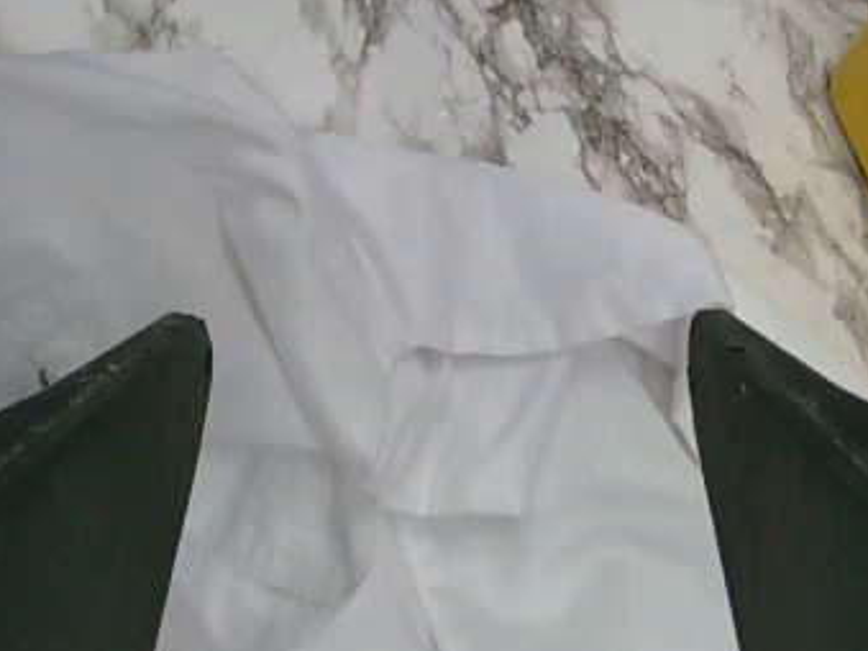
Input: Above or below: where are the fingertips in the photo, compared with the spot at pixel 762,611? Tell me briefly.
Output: The fingertips appear above the spot at pixel 762,611 in the photo.
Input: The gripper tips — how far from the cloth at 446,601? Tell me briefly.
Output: Looks like 11.7 in.
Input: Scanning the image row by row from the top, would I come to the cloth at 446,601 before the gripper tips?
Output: No.
